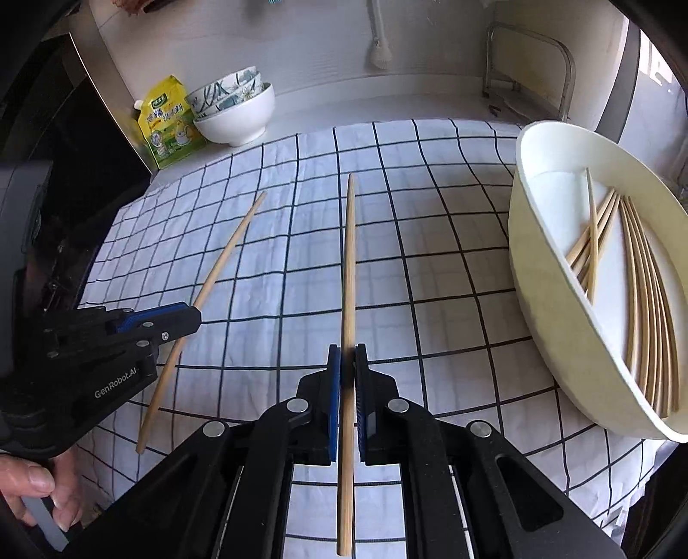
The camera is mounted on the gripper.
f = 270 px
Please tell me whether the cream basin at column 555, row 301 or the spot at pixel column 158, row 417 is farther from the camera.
spot at pixel column 158, row 417
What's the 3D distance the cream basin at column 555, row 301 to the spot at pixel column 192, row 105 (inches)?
18
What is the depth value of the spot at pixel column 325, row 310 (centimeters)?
19
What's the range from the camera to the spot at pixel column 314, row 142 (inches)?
11
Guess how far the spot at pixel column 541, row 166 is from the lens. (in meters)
0.18
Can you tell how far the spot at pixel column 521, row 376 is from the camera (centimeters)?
14
